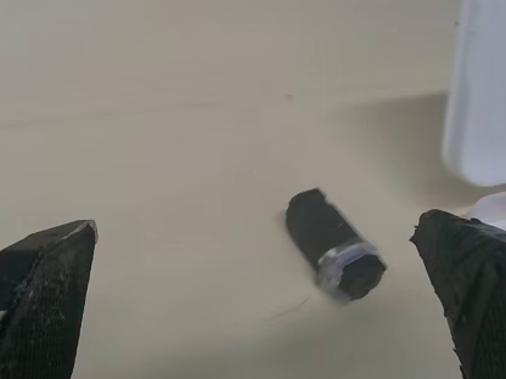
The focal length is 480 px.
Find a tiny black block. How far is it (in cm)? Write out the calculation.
Location: (336, 243)
Endpoints: (288, 205), (369, 292)
Size in the image = sqrt((369 - 288)**2 + (292 - 205)**2) = 119 px
Real size ~ 4.1 cm
Depth = focal length * real size / size in the image = 480 * 4.1 / 119 = 16.5 cm
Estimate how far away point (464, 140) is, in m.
0.176
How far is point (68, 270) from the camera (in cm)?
8.5
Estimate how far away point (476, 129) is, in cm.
17.7
